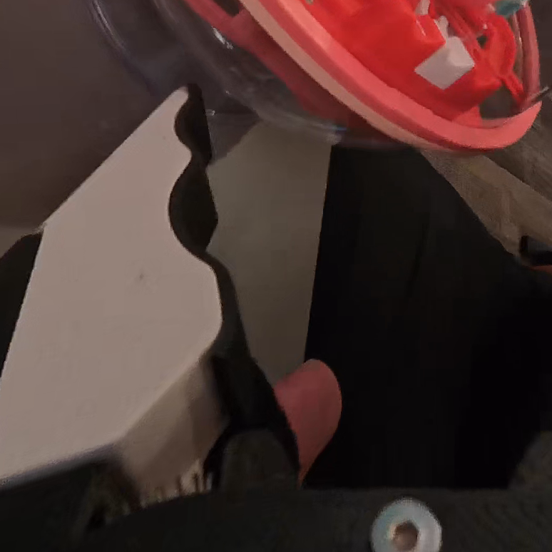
- How far into the scene is the point at (200, 125), counting from the camera (cm)?
- 12.3 centimeters
- What's the as-the-crow-flies distance from the point at (424, 534) to the point at (450, 100) (cm)?
- 11.1 centimeters
- From the point at (197, 247), how far is the point at (1, 221) (cm)?
- 9.7 centimeters
- Checking: how far is the point at (424, 534) from my camera right now (cm)?
- 5.6 centimeters
- What distance is the point at (1, 221) from the camera at (cm)?
- 18.4 centimeters
